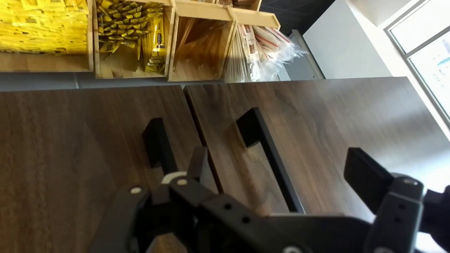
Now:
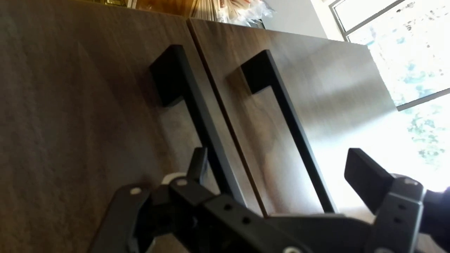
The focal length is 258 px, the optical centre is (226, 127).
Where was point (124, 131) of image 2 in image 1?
[112, 191]
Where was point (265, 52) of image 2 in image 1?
[252, 110]
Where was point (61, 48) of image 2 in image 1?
[70, 128]
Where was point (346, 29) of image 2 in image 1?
[407, 51]
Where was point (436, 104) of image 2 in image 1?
out of view
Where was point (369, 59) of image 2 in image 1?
[410, 91]
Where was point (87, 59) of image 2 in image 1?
[89, 135]
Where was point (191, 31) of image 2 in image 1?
[187, 96]
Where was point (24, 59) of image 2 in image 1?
[41, 141]
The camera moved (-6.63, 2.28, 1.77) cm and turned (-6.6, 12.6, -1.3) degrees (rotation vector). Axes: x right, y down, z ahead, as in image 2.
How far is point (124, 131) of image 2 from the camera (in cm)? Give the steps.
Match in image 1: (112, 191)
Lens distortion: small
With the camera's turn undone = (112, 191) rotated by (6.6, -12.6, 1.3) degrees = (38, 163)
Parallax in x = 38 − 124 = -86 px
Pixels from centre = 38 − 226 = -188 px
Depth = (focal length × move right − pixels from centre × move ahead) ÷ parallax = (258 × (-6.63) − (-188) × 1.77) ÷ (-86) = (-1710.54 − (-332.76)) ÷ (-86) = -1377.78 ÷ (-86) = 16.0 cm
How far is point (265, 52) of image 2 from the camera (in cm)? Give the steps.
Match in image 1: (252, 110)
Lens distortion: small
With the camera's turn undone = (252, 110) rotated by (6.6, -12.6, 1.3) degrees = (196, 80)
Parallax in x = 196 − 265 = -69 px
Pixels from centre = 196 − 226 = -30 px
Depth = (focal length × move right − pixels from centre × move ahead) ÷ parallax = (258 × (-6.63) − (-30) × 1.77) ÷ (-69) = (-1710.54 − (-53.1)) ÷ (-69) = -1657.44 ÷ (-69) = 24.0 cm
